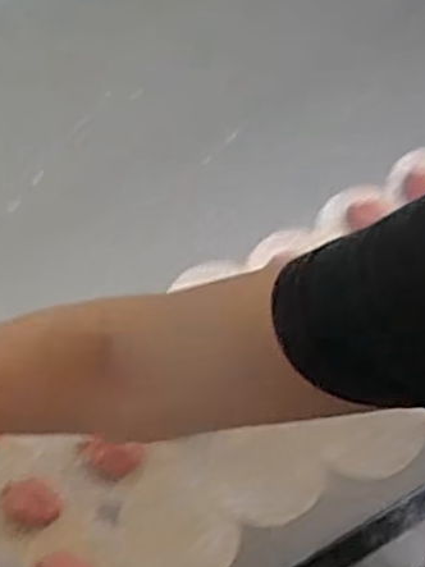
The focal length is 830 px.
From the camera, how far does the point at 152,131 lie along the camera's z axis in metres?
0.755

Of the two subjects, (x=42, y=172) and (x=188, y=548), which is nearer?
(x=188, y=548)

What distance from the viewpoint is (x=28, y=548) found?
1.859ft

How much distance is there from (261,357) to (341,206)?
1.106ft

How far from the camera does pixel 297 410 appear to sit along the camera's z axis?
0.371 m

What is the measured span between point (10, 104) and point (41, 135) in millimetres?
40

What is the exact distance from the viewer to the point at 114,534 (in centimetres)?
57.4

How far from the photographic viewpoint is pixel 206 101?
30.06 inches

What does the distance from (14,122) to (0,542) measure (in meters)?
0.376

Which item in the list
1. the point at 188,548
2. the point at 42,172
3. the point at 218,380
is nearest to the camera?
the point at 218,380

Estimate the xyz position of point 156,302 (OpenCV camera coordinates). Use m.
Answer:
(-0.027, 0.010, 0.398)

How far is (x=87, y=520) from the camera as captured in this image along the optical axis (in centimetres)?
57.9

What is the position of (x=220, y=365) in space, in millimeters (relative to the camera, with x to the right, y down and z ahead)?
(4, 38, 380)

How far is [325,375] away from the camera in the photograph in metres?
0.370

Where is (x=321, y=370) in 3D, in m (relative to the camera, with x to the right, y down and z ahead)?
(0.049, 0.039, 0.368)

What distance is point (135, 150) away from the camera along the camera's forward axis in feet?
2.465

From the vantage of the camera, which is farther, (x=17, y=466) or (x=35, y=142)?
(x=35, y=142)

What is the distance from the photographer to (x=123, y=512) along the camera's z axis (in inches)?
22.93

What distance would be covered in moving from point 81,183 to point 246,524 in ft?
1.128

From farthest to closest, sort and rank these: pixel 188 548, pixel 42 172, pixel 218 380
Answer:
1. pixel 42 172
2. pixel 188 548
3. pixel 218 380

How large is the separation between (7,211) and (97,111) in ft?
0.400

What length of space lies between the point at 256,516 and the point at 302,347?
0.262 meters
